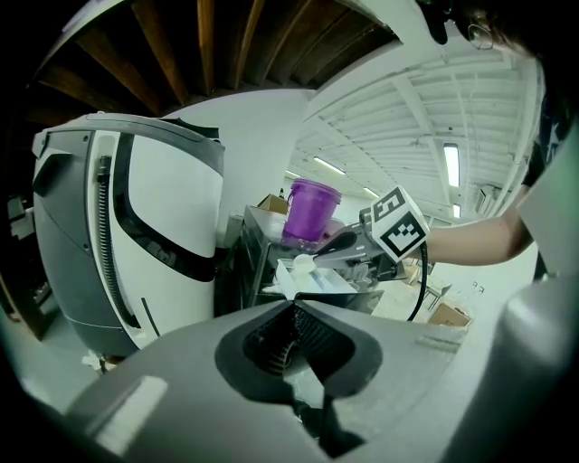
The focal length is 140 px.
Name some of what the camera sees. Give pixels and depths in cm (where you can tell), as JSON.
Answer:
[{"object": "white plastic scoop", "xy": [303, 264], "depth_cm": 27.4}, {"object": "open white detergent drawer", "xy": [318, 283]}]

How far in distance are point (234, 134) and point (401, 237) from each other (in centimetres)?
169.8

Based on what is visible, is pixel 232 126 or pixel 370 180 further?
pixel 370 180

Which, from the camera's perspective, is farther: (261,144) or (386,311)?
(386,311)

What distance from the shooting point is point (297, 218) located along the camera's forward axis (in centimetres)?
40.2

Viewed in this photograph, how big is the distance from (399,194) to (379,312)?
264.4cm

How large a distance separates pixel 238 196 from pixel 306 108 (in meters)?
1.484

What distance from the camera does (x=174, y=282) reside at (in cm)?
31.4

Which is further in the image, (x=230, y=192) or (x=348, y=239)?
(x=230, y=192)

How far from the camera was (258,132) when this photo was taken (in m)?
1.339

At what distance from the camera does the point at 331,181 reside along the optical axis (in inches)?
208.48

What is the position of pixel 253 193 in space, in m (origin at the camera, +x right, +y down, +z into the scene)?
(-0.459, -0.497, 1.641)

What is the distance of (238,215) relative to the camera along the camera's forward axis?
118.8 cm

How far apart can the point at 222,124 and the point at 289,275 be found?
1651mm

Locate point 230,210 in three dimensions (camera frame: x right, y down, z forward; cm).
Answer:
(-73.6, -27.5, 157.9)

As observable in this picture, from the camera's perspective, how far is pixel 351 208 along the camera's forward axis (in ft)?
20.074

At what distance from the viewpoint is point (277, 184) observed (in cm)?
175.6

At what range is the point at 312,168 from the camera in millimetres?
4746
